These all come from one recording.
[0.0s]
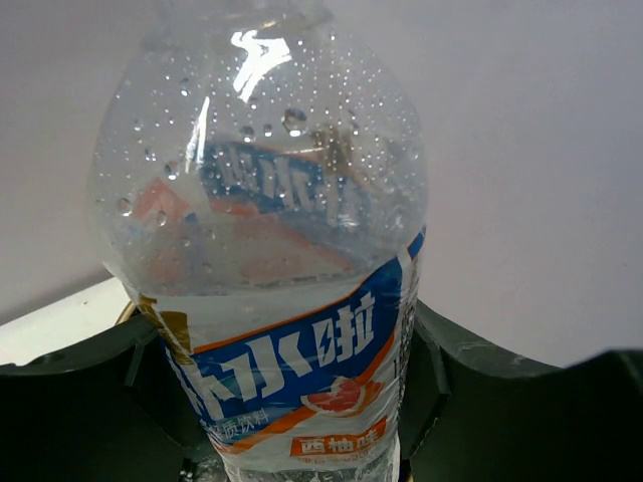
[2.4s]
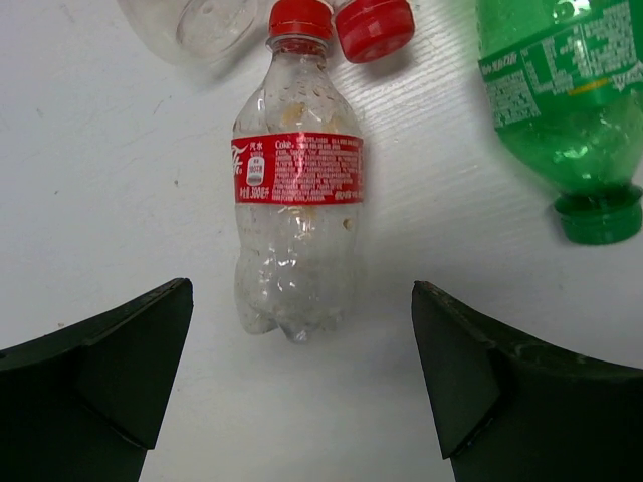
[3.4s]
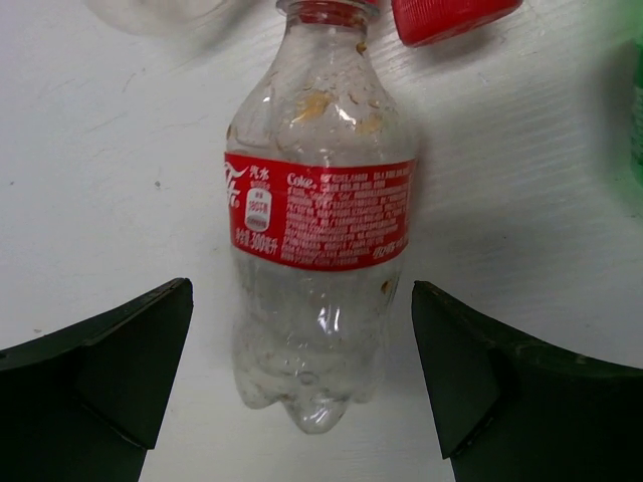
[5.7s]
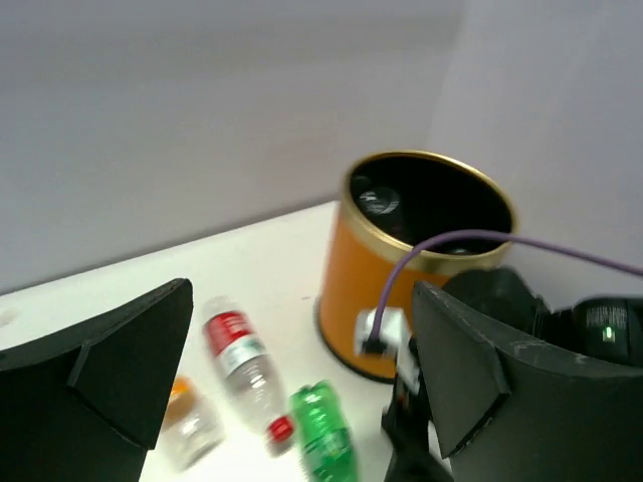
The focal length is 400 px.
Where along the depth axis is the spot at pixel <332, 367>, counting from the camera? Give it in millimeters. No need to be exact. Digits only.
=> 597
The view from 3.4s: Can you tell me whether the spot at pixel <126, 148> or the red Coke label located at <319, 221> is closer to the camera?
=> red Coke label located at <319, 221>
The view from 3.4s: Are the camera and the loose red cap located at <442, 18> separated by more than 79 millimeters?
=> yes
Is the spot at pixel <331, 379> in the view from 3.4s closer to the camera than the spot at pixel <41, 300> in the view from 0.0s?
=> yes
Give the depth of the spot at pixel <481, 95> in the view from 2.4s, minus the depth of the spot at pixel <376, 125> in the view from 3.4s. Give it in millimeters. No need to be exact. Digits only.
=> 79
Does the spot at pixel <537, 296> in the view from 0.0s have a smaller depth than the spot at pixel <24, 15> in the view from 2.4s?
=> no
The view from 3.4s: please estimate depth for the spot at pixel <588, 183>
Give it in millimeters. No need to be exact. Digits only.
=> 137
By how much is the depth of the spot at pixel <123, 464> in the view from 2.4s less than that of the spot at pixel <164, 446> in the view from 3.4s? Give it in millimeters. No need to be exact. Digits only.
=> 170
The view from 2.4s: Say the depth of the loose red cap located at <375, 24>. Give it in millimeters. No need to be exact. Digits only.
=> 158
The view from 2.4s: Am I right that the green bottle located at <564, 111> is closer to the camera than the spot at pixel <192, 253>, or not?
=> yes
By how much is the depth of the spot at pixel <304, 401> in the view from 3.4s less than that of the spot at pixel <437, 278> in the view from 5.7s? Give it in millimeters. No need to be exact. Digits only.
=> 290
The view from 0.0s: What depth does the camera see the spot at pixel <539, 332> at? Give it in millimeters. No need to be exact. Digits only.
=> 514
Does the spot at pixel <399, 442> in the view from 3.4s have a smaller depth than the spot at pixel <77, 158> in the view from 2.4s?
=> yes
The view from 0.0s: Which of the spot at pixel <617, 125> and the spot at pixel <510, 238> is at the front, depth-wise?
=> spot at pixel <617, 125>
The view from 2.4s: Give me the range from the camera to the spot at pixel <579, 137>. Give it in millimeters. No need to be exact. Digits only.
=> 153
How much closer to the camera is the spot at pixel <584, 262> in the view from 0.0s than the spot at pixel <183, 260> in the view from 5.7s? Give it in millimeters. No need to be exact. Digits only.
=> 274
